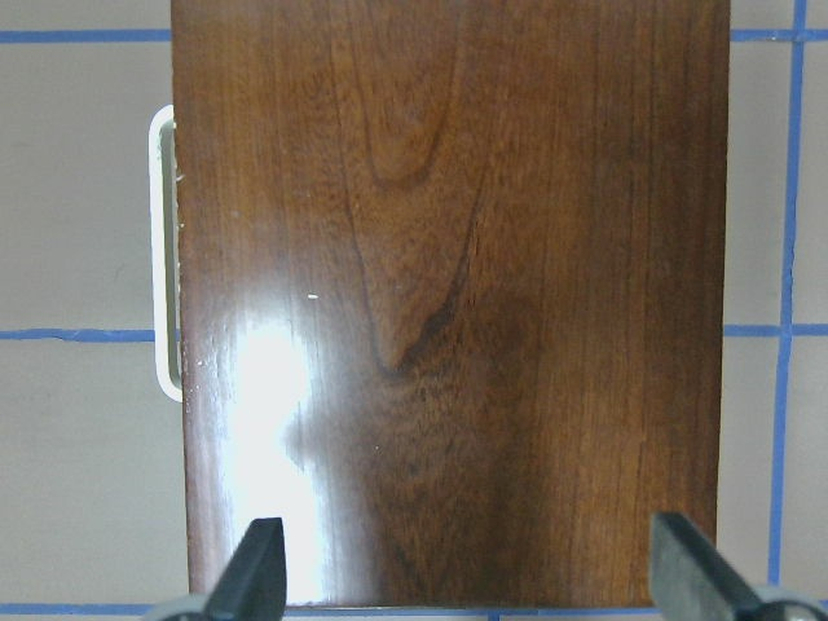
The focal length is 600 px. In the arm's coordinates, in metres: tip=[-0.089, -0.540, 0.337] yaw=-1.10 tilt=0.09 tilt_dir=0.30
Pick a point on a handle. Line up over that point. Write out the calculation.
Handle: pixel (162, 128)
Where the gripper would land: (441, 426)
Offset right in the picture ~ -0.162 m
Offset up in the picture ~ 0.168 m
Picture right, in the arm's axes = (cos(yaw), sin(yaw)) = (cos(-1.10), sin(-1.10)) = (0.454, -0.891)
Picture up, in the arm's axes = (-sin(yaw), cos(yaw)) = (0.891, 0.454)
Move = offset right * picture right + offset up * picture up = -0.162 * (0.454, -0.891) + 0.168 * (0.891, 0.454) = (0.076, 0.221) m
Target = tip + move = (-0.089, -0.540) + (0.076, 0.221) = (-0.013, -0.319) m
Distance to move = sqrt(0.076**2 + 0.221**2) = 0.234 m
Already lined up (within 0.02 m)? 0.234 >= 0.02, so no
